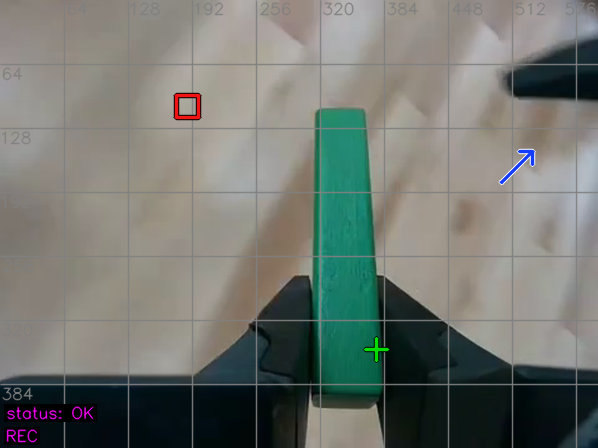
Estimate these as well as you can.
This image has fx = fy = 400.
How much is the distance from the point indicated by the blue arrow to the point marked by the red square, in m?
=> 0.345
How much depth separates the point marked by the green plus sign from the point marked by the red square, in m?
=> 0.179
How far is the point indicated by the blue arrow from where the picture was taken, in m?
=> 0.410
